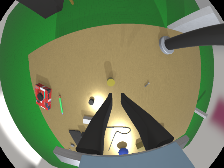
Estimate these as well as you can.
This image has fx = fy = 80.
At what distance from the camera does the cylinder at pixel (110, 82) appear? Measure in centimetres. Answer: 27.0 cm
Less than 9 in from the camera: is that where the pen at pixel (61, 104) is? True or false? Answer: false
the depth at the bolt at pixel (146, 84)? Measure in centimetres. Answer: 31.5 cm
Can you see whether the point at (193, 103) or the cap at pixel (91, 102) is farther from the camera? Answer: the point at (193, 103)
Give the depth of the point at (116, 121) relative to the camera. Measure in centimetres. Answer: 35.3 cm
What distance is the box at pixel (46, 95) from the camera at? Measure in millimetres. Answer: 273 mm
